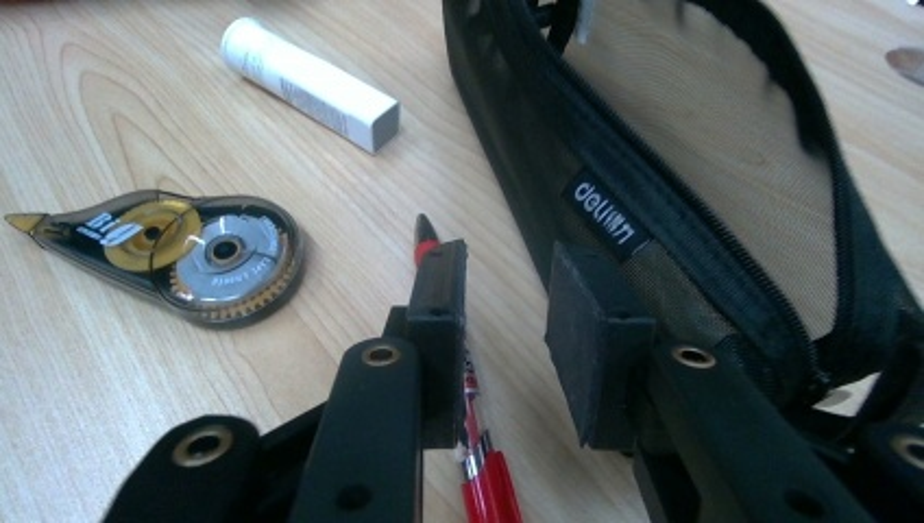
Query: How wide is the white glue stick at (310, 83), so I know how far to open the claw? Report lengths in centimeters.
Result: 2.5 cm
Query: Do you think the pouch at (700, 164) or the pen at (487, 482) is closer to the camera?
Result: the pen
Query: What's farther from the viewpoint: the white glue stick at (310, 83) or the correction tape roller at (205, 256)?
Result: the white glue stick
